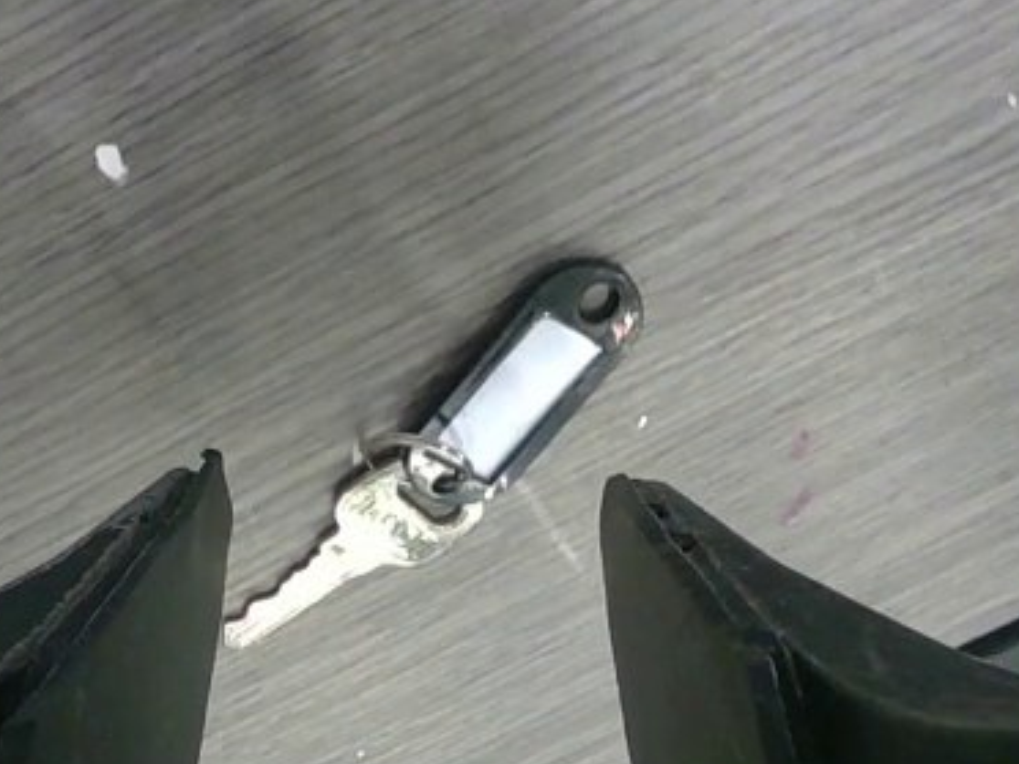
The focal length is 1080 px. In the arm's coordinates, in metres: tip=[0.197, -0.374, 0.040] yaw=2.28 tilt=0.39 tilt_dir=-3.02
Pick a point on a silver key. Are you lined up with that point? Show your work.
Silver key: at (341, 551)
Going straight down, the gripper lands at: (385, 398)
Error right in the picture ≈ -0.008 m
Error up in the picture ≈ -0.030 m
Picture right, in the arm's axes = (cos(yaw), sin(yaw)) = (cos(2.28), sin(2.28)) = (-0.651, 0.759)
Picture up, in the arm's axes = (-sin(yaw), cos(yaw)) = (-0.759, -0.651)
Move = error right · picture right + error up · picture up = -0.008 · (-0.651, 0.759) + (-0.030) · (-0.759, -0.651) = (0.028, 0.013) m
New position = tip + move = (0.197, -0.374) + (0.028, 0.013) = (0.225, -0.361) m
Length of the move = √(0.028² + 0.013²) = 0.031 m
Lined up (within 0.02 m)? 0.031 ≥ 0.02, so no
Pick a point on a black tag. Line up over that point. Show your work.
Black tag: at (530, 382)
Going straight down, the gripper lands at: (385, 398)
Error right in the picture ≈ 0.022 m
Error up in the picture ≈ 0.003 m
Picture right, in the arm's axes = (cos(yaw), sin(yaw)) = (cos(2.28), sin(2.28)) = (-0.651, 0.759)
Picture up, in the arm's axes = (-sin(yaw), cos(yaw)) = (-0.759, -0.651)
Move = error right · picture right + error up · picture up = 0.022 · (-0.651, 0.759) + 0.003 · (-0.759, -0.651) = (-0.017, 0.015) m
New position = tip + move = (0.197, -0.374) + (-0.017, 0.015) = (0.180, -0.359) m
Length of the move = √((-0.017)² + 0.015²) = 0.023 m
Lined up before the move (within 0.02 m)? 0.023 ≥ 0.02, so no
